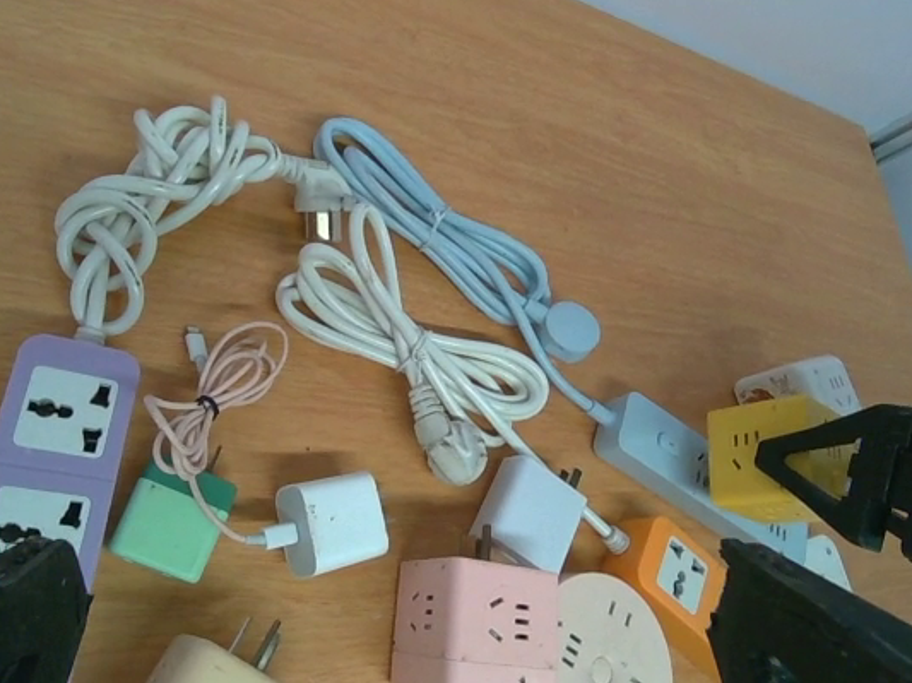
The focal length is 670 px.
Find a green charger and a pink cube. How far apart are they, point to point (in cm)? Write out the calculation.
Green charger: pixel (165, 534), depth ≈ 27.8 cm
Pink cube: pixel (476, 622), depth ≈ 29.3 cm
Difference in the image plane ≈ 13.8 cm
Depth difference = 29.3 − 27.8 = 1.5 cm
Distance = √(difference in the image plane² + depth difference²) = √(13.8² + 1.5²) = 13.9 cm
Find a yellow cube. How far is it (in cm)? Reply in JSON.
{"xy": [743, 488], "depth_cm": 37.5}
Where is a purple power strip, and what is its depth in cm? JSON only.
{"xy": [50, 466], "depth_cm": 26.4}
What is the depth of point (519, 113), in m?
0.51
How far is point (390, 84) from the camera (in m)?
0.46
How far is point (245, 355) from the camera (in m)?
0.33
